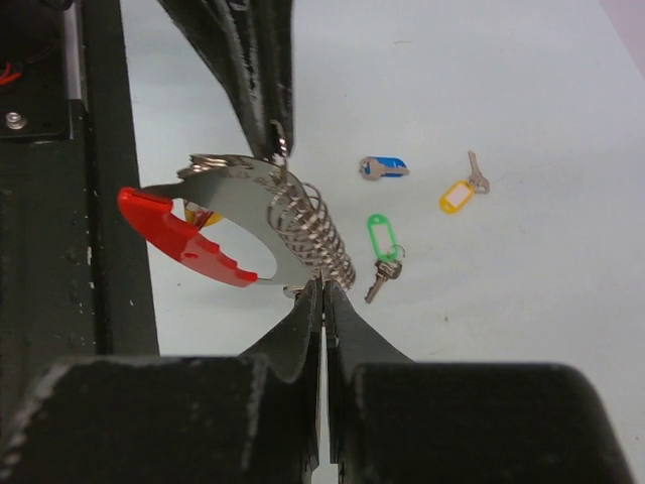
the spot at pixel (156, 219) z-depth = 16 cm
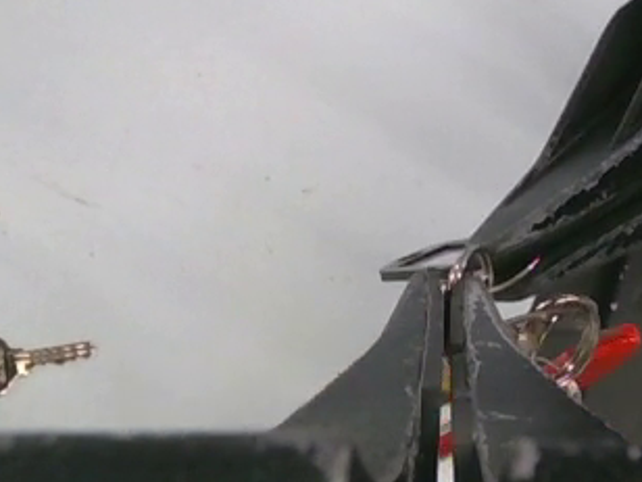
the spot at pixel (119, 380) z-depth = 38 cm
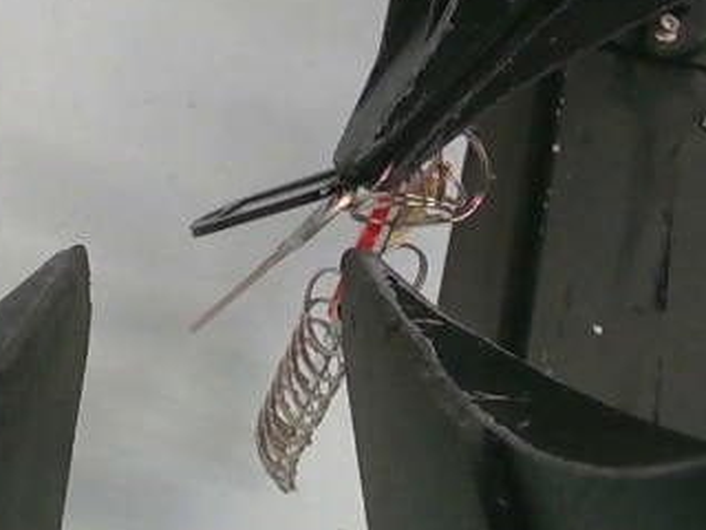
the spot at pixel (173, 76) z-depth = 41 cm
